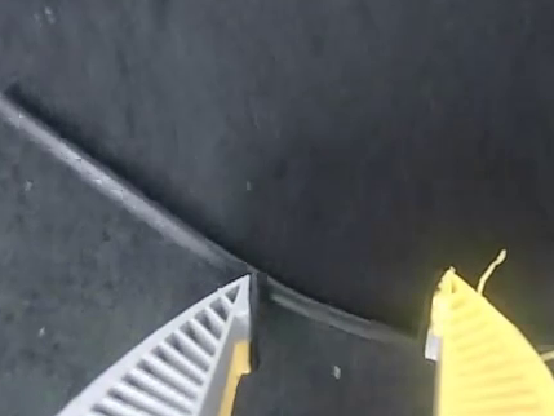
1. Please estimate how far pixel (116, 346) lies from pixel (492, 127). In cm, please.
I get 9.2 cm.
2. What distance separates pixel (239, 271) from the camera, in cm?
It's 12.5 cm away.
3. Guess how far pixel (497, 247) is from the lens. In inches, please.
It's roughly 4.8 in from the lens.
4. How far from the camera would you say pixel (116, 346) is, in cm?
It's 13.2 cm away.
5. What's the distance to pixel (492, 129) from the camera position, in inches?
Roughly 4.4 in from the viewpoint.
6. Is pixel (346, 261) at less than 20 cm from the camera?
yes
